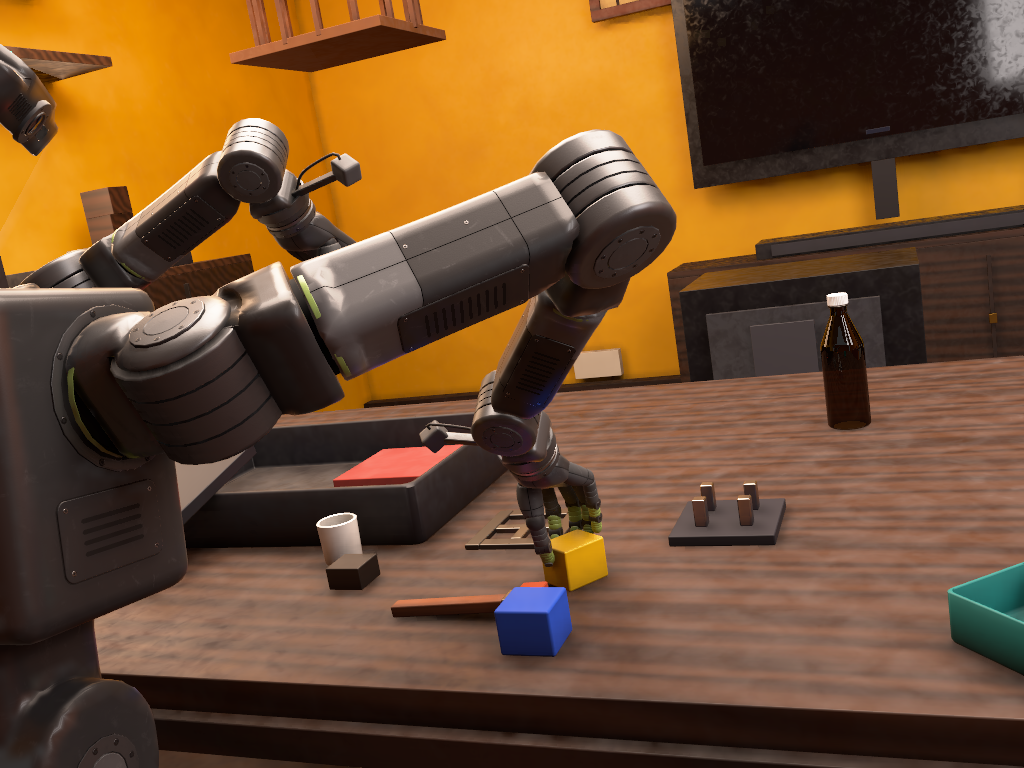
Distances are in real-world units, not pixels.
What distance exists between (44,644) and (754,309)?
268.7 cm

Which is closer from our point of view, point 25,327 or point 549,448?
point 25,327

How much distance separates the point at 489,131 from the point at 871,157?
1.942 m

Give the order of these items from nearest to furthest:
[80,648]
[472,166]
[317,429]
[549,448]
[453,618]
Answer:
[80,648] → [549,448] → [453,618] → [317,429] → [472,166]

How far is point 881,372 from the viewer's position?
6.264 feet

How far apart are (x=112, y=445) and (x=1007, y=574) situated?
0.783m

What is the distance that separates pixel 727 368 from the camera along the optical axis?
3.184m

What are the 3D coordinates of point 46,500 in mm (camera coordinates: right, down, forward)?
(-321, 80, 659)

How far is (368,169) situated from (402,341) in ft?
16.101

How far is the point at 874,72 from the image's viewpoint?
13.747 feet

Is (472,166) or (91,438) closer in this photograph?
(91,438)

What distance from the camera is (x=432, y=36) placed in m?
2.987

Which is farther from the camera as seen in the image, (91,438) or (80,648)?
(80,648)

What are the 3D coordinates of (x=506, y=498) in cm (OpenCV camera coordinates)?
(-0.9, 17.9, 150.0)

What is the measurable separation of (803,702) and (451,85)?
15.530 ft

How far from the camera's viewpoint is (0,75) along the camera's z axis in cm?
68.6

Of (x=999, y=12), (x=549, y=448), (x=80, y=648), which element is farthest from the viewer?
(x=999, y=12)

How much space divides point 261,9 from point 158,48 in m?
1.533

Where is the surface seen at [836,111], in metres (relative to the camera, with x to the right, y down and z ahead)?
(1.451, -1.218, 4.281)

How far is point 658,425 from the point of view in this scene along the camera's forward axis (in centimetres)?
178.7

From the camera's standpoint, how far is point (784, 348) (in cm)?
308.8

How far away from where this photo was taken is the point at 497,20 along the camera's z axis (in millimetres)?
4952

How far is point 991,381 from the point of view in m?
1.710
